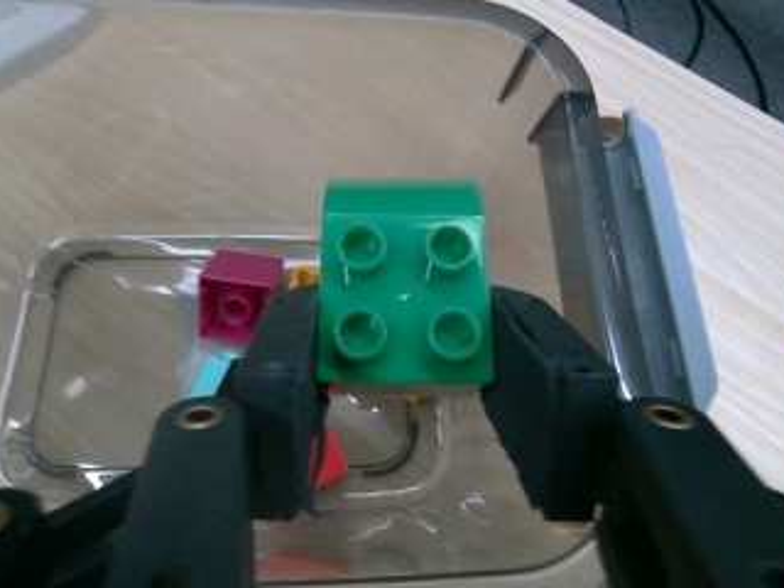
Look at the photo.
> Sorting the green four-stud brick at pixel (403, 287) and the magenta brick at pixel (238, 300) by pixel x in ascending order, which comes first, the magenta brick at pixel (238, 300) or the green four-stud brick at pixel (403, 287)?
The magenta brick
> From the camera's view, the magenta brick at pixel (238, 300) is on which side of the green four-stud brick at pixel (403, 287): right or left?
Left
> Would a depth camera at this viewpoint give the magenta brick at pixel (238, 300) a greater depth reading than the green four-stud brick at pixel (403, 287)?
Yes
